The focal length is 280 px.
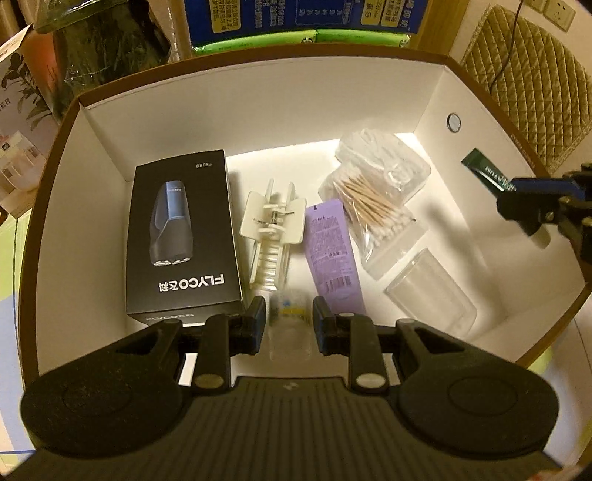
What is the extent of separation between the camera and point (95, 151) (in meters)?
0.182

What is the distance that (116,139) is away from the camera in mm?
198

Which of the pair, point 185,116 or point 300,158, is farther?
point 300,158

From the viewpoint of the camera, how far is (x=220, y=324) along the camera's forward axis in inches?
3.52

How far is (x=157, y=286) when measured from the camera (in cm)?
16.2

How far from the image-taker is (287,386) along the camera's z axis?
5.8cm

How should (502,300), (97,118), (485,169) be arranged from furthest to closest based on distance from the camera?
1. (502,300)
2. (97,118)
3. (485,169)

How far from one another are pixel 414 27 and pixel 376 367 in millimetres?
380

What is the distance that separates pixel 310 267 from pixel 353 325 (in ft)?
0.390

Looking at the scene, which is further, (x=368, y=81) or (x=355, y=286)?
(x=368, y=81)

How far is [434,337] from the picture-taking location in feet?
0.254

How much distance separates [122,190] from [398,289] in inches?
10.48

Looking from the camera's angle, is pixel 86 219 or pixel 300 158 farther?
pixel 300 158

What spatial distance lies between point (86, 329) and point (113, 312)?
0.137 feet

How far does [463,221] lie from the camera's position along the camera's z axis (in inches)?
9.83

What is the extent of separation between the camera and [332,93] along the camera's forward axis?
22.4cm

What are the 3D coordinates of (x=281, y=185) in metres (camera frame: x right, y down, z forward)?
(-0.008, -0.047, 0.254)

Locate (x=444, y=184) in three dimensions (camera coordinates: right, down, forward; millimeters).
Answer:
(172, -57, 270)

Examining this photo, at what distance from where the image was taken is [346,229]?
0.217 m

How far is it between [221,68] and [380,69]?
0.139 meters

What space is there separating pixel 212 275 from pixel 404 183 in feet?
0.603

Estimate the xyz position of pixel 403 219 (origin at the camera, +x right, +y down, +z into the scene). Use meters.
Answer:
(0.101, -0.015, 0.232)

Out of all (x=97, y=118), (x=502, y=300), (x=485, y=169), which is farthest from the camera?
(x=502, y=300)
